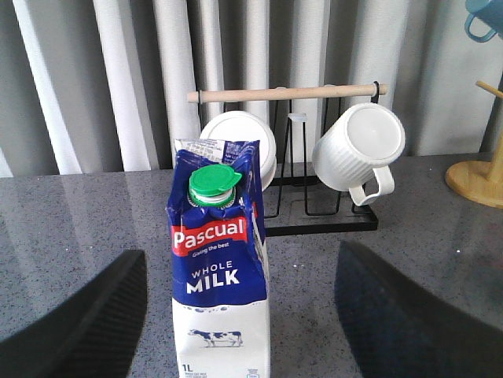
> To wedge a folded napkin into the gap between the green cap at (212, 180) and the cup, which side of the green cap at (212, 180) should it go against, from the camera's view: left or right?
Right.
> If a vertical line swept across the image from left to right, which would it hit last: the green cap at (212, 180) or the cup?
The cup.
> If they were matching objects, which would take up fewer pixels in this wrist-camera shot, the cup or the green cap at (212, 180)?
The cup.
